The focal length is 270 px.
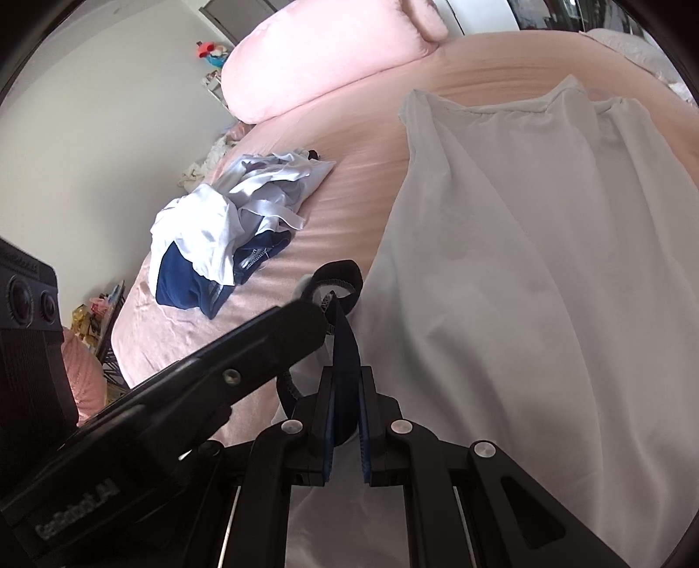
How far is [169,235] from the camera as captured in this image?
0.30m

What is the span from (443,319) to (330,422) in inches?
2.64

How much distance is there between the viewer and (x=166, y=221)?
31.6 centimetres

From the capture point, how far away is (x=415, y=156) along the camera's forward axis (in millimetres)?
219

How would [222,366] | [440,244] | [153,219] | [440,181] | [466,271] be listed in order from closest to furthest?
[222,366], [466,271], [440,244], [440,181], [153,219]

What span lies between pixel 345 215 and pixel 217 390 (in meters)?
0.21

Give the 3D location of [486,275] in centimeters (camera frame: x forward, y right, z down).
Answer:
(12.1, 6.8, -1.4)

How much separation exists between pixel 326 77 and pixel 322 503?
3.113ft

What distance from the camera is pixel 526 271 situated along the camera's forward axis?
108 millimetres

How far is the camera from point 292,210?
0.27m

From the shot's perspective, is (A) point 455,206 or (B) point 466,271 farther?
(A) point 455,206

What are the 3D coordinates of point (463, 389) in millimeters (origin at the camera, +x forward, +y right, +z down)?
(94, 44, 33)

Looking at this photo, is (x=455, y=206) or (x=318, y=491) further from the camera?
(x=455, y=206)

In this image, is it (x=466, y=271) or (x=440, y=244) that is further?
(x=440, y=244)

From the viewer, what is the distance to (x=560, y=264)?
0.11m

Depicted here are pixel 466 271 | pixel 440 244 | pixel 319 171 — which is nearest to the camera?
pixel 466 271

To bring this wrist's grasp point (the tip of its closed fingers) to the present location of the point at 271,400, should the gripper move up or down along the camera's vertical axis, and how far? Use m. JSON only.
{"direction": "down", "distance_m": 0.030}

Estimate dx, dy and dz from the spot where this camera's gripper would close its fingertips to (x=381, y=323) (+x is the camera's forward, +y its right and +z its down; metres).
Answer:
(0.008, 0.015, -0.026)

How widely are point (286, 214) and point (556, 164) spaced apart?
256mm

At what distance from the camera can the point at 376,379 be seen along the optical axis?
121 millimetres

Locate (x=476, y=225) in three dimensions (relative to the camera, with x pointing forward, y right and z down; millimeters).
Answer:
(146, 77, -47)

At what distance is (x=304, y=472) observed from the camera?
0.06 meters

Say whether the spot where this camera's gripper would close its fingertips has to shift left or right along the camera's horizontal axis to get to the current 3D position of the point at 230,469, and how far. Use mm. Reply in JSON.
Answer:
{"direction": "left", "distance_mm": 36}

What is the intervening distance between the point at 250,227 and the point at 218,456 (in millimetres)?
239

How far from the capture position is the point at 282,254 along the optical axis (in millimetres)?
267

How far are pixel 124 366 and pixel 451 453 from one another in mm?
609

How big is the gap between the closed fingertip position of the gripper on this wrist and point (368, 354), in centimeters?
1.4
